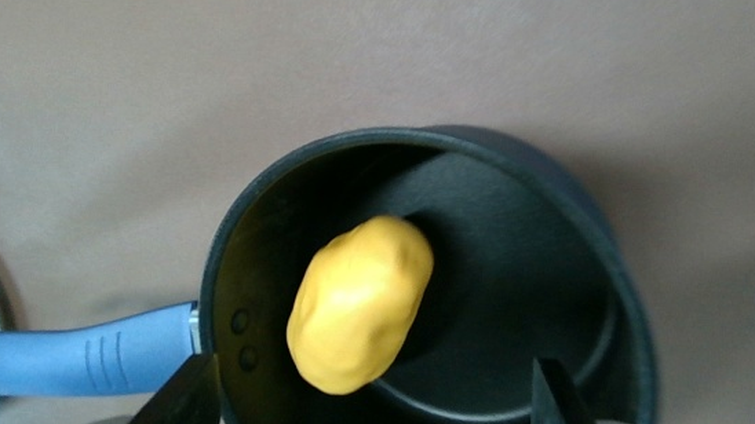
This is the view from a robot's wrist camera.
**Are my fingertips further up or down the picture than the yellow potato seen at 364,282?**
Down

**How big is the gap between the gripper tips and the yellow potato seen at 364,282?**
About 0.045 meters

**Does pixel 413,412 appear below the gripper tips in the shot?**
Yes

